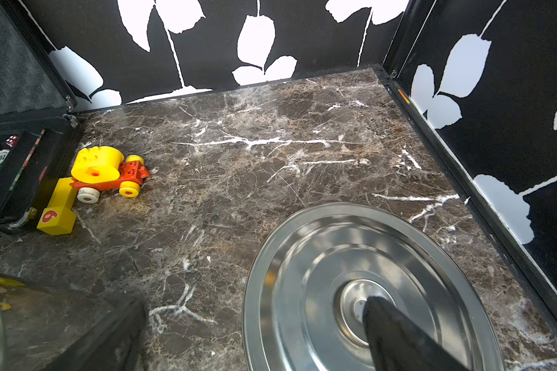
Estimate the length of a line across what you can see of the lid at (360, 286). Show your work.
Real span ≈ 26.2 cm
Opposite edges: (246, 286), (472, 287)
Span in the image = sqrt((472 - 246)^2 + (287 - 286)^2) = 226 px
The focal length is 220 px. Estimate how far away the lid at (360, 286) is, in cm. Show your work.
Distance = focal length * real span / span in the image = 220 * 26.2 / 226 = 25.5 cm
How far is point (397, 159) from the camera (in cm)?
35.9
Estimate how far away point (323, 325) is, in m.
0.238
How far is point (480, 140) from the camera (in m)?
0.363
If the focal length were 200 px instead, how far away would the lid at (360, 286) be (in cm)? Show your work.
Distance = focal length * real span / span in the image = 200 * 26.2 / 226 = 23.2 cm
